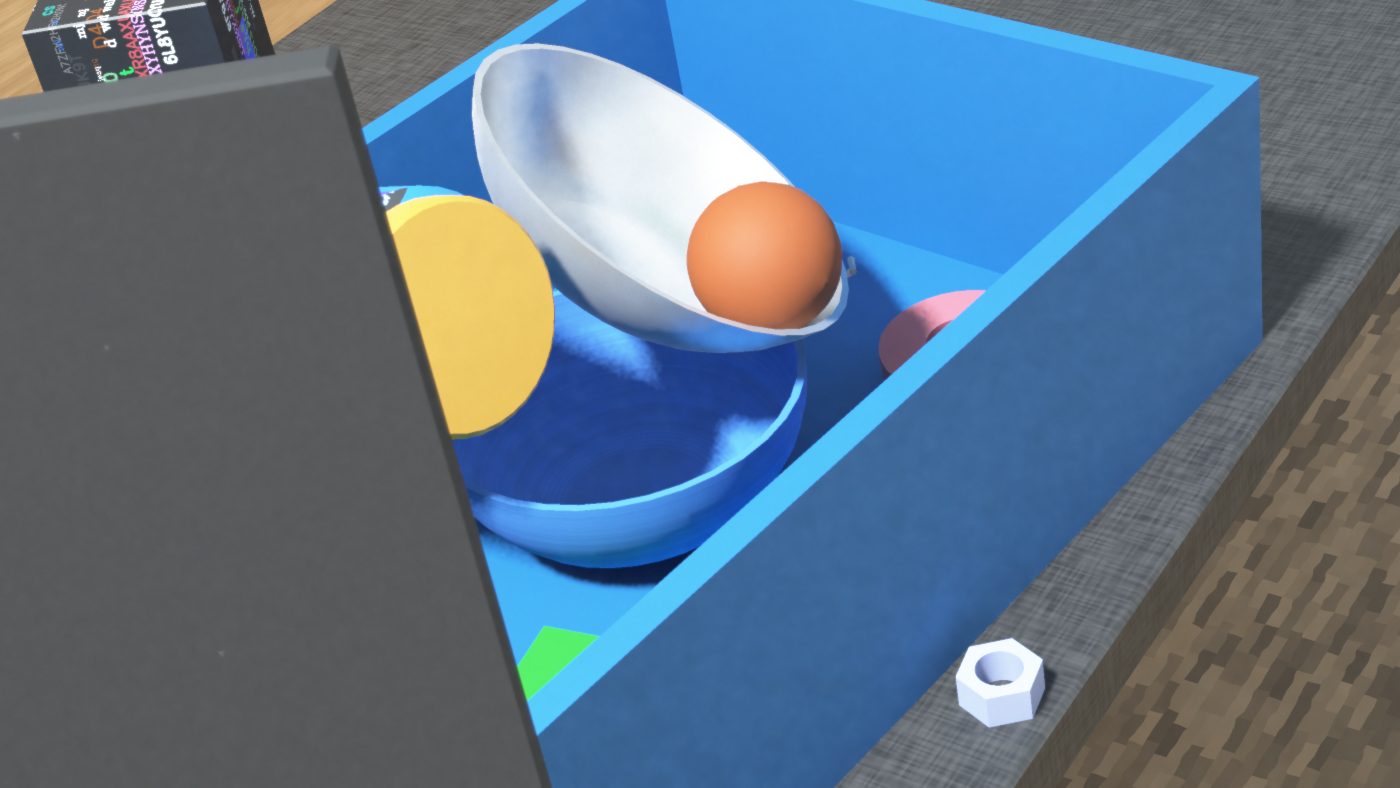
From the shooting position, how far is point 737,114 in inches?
39.42

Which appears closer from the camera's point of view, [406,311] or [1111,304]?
[406,311]

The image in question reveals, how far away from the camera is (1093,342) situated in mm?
775

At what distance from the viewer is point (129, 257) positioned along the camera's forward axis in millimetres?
325

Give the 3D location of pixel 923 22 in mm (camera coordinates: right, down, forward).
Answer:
(90, -150, 893)

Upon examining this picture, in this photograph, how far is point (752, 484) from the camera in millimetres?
790

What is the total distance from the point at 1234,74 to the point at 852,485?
0.814 feet

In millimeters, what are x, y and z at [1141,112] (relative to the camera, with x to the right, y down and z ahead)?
(168, -107, 843)

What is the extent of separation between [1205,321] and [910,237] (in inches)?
6.68

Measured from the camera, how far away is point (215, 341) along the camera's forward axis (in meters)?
0.334

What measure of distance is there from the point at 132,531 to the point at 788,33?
63.3cm

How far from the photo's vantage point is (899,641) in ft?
2.408

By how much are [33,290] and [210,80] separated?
45 millimetres

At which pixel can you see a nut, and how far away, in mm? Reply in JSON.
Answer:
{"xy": [1004, 697], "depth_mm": 732}

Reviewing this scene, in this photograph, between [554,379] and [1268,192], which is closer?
[554,379]

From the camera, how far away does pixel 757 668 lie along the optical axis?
673mm

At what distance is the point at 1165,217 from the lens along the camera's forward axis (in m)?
0.789

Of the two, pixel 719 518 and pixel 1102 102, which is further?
pixel 1102 102
